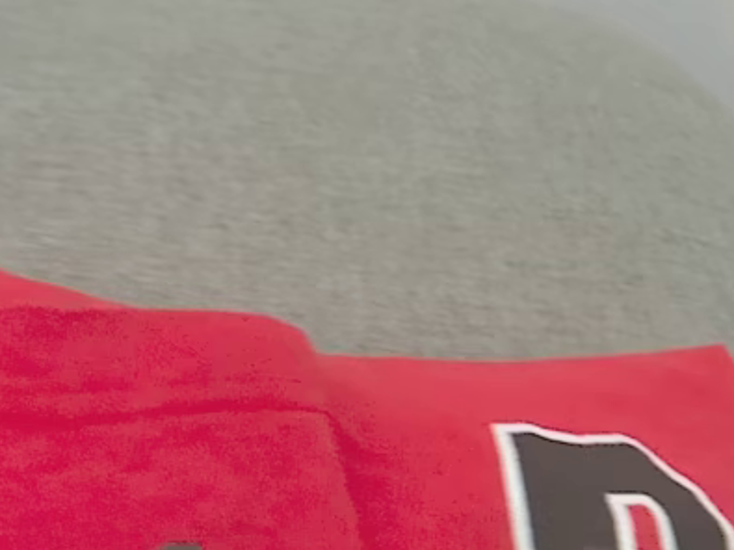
> Can you estimate how far the point at (220, 270) is from the point at (313, 157)? Report lengths in inches. Round it. Write numbers in words.
Two inches
> For the log: distance between the point at (264, 8) and the point at (209, 80)? Report lengths in inches. Round it. Write numbers in words.
Two inches
> Estimate depth: the point at (264, 8). Report lengths in inches. Round it. Write numbers in words.
Thirteen inches
> Check: the point at (220, 270) nearer than 17 inches to camera?
Yep
> What is the distance between the camera and the point at (209, 80)? Report lengths in inches. Round it. Write numbers in words.
Twelve inches
